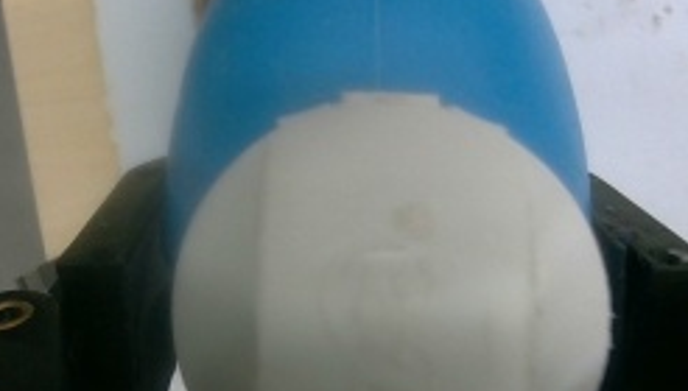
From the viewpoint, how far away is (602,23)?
0.420 m

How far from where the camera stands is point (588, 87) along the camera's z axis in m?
0.425

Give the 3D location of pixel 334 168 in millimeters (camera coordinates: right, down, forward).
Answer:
(-1, -3, 63)

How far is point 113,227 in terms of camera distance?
0.080 m

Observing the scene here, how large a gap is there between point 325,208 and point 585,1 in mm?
417

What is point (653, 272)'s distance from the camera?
77 mm

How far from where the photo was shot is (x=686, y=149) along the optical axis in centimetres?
42.5

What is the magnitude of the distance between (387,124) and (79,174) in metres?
0.453

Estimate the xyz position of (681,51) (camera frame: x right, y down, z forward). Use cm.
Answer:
(22.4, -9.7, 41.9)

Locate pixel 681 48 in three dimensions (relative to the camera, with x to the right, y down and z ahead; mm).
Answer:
(224, -98, 419)

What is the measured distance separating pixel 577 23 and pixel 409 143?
402 millimetres

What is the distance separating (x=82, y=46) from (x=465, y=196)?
0.463m

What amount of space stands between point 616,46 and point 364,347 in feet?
1.391

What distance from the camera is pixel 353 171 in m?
0.063

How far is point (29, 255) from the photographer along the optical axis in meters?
1.134

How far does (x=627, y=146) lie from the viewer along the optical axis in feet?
1.402

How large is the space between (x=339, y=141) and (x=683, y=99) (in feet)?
1.401

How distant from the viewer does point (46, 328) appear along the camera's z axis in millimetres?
68
